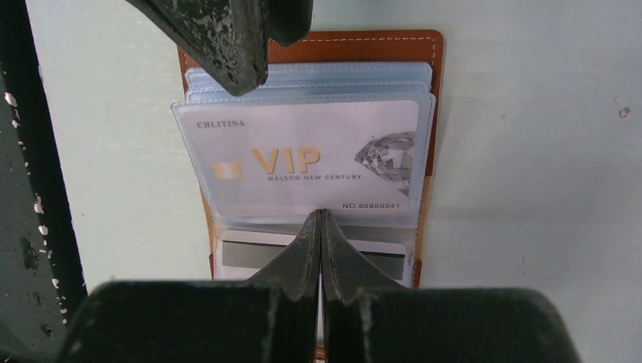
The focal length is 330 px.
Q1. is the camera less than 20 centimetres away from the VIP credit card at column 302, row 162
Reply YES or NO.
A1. YES.

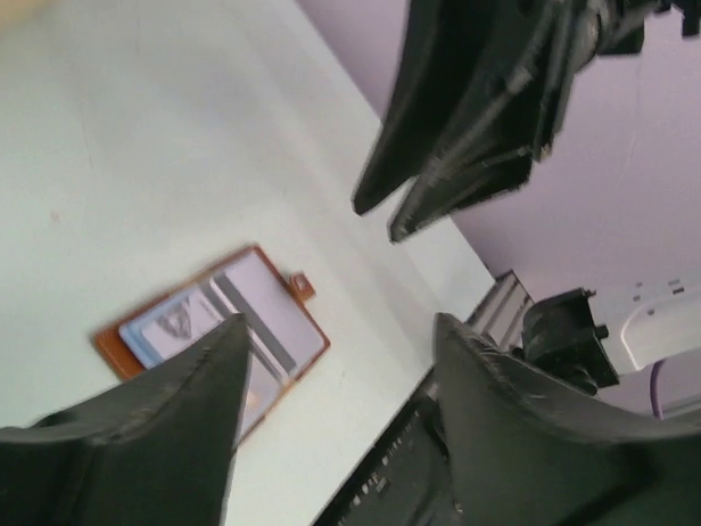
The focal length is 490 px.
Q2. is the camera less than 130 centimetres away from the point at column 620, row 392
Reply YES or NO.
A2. YES.

